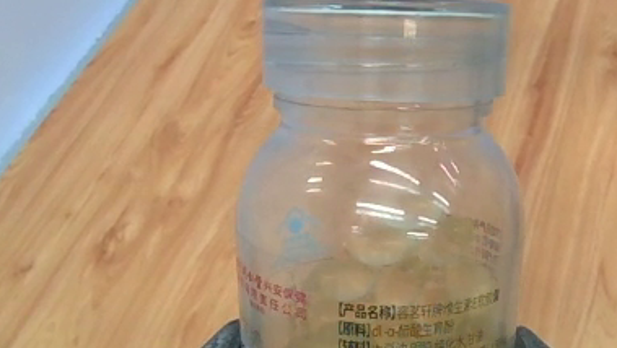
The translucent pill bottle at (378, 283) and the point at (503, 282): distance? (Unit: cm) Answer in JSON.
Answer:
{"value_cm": 2.3}
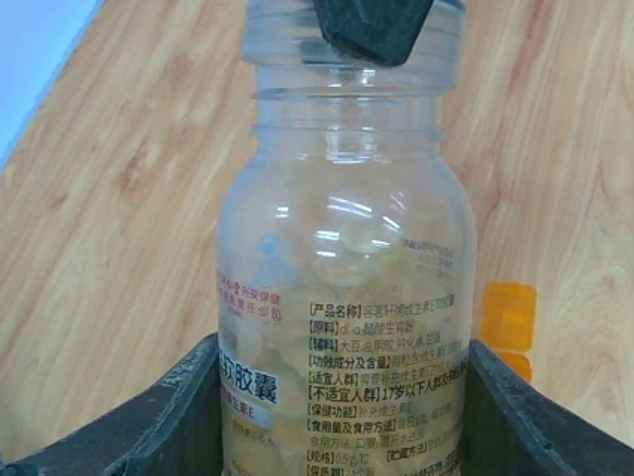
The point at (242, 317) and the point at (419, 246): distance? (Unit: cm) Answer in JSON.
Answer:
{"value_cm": 3.2}
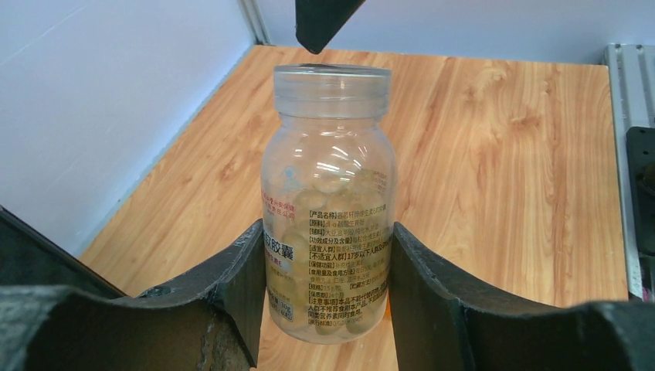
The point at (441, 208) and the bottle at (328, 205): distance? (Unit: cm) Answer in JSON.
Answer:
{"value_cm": 38.0}
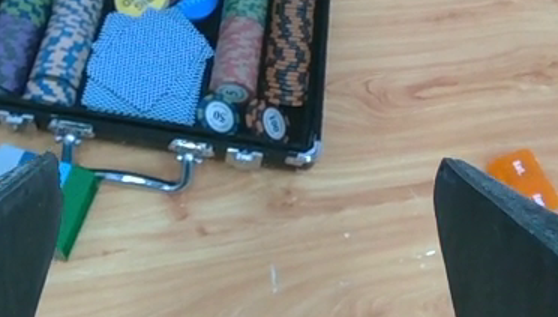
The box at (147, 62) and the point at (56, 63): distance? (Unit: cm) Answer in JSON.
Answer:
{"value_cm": 7.6}
